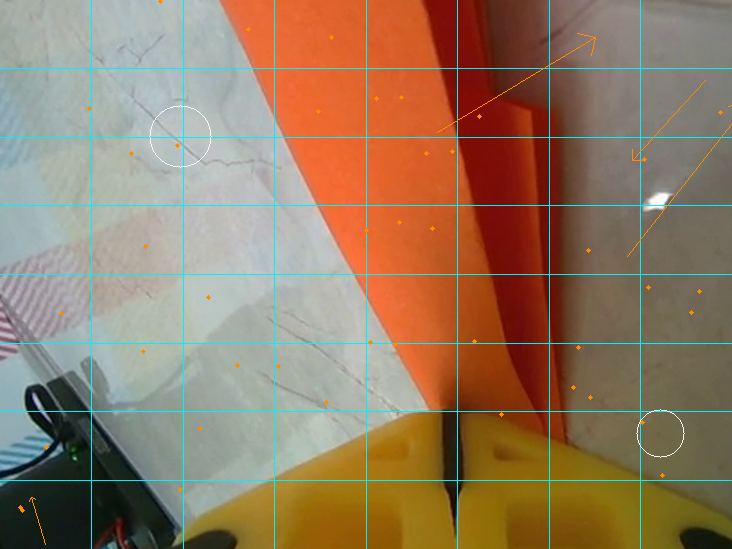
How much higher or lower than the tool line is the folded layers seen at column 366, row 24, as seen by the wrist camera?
I'd say 2.2in up.
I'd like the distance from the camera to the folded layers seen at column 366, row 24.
2.8in from the camera.
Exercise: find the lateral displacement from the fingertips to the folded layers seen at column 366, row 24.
Just about 0.4in left.
